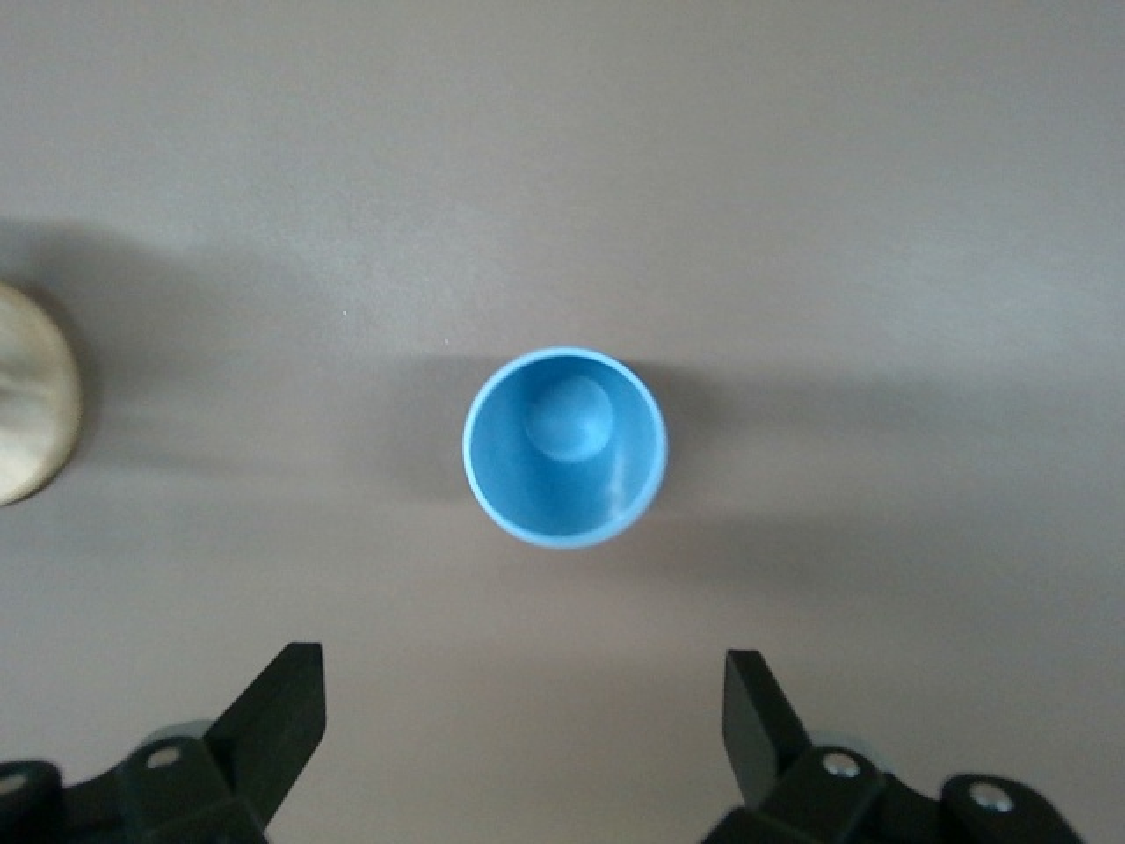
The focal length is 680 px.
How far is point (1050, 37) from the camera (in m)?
0.340
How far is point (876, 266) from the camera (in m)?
0.357
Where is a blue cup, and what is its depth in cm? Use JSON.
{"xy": [565, 447], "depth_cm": 37.2}
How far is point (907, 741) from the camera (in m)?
0.393
